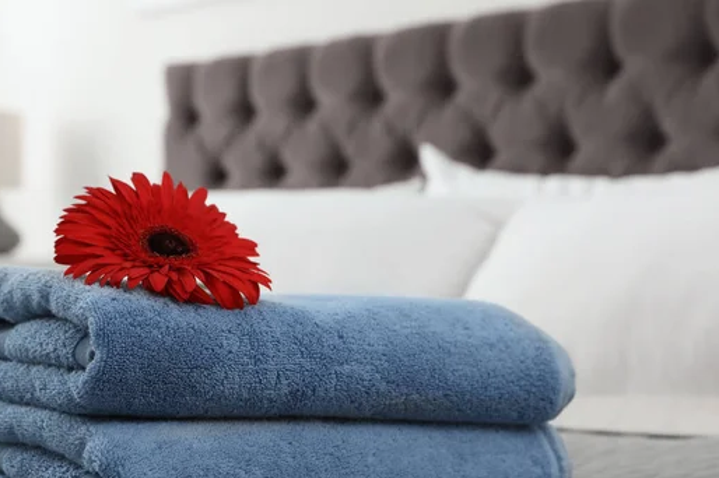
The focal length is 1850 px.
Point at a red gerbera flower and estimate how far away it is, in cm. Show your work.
Pixel: (158, 243)
Endpoints: (63, 218), (267, 277)
Size in pixels = √((267 - 63)² + (277 - 218)²) = 212 px
Real size ≈ 10.5 cm
Distance = focal length · real size / size in pixels = 1850 · 10.5 / 212 = 91.6 cm
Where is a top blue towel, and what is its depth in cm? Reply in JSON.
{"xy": [252, 357], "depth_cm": 88.4}
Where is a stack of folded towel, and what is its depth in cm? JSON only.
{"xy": [239, 408], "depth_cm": 89.1}
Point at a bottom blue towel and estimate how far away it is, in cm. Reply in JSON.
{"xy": [228, 468], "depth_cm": 88.1}
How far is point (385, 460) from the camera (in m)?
0.935
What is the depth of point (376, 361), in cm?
92.5
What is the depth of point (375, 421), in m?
0.949
